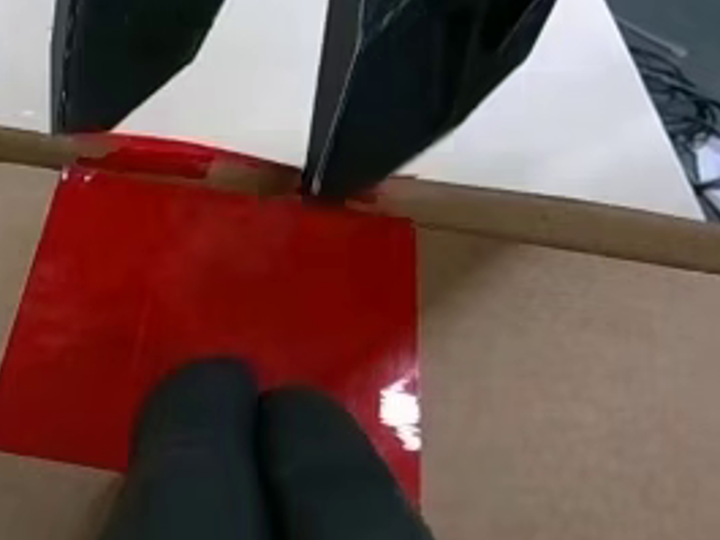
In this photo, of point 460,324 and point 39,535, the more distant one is point 460,324.
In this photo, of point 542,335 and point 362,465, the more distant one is point 542,335.
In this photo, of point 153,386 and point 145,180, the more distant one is point 145,180.
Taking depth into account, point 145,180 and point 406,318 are 1.5 inches apart.
